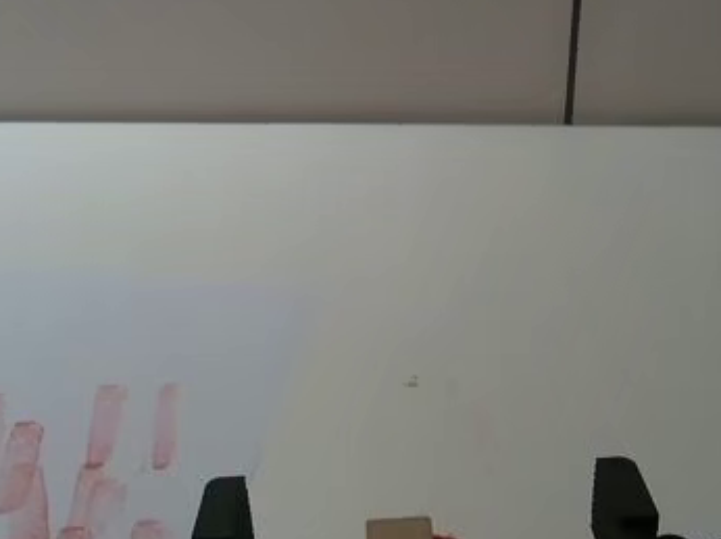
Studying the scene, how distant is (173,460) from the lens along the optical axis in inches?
11.93

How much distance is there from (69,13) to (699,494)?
1.374 feet

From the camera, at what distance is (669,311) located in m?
0.350

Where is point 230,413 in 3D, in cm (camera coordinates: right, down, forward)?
(-5.0, 5.6, 32.0)

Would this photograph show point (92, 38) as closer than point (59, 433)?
No

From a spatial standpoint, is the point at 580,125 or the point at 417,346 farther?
the point at 580,125

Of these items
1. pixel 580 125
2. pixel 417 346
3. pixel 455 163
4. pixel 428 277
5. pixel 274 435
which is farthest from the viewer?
pixel 580 125

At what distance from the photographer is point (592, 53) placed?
458 mm

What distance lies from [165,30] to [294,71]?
3.06 inches

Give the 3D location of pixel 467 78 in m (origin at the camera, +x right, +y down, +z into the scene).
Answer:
(0.063, -0.111, 0.477)

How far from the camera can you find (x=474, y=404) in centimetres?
31.5

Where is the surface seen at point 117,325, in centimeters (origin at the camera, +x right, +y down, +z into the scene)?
(-10.6, 2.5, 36.5)

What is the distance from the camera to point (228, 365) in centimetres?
34.2

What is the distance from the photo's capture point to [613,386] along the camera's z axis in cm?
31.8

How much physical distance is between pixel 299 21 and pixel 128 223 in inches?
5.93

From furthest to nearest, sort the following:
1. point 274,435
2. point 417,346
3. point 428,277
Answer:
point 428,277 > point 417,346 > point 274,435

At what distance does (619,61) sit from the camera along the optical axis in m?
0.459

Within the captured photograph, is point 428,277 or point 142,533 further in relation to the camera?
point 428,277

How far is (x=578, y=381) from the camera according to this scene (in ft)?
1.055

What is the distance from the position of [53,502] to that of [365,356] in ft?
0.424

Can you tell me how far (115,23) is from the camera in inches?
19.05

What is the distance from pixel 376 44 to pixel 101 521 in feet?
0.991

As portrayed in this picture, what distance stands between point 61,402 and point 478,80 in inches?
11.37
